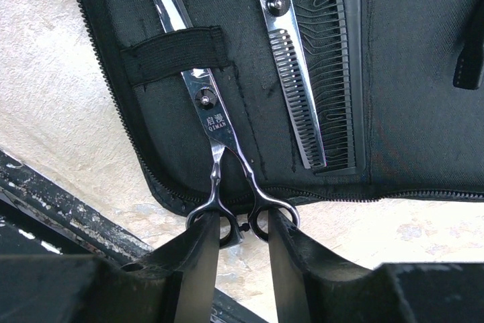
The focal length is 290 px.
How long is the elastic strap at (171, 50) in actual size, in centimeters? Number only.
4.2

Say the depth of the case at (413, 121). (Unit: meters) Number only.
0.125

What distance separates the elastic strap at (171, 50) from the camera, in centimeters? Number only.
11.6

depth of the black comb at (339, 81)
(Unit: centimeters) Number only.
12.0

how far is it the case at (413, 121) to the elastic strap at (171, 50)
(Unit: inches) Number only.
4.2

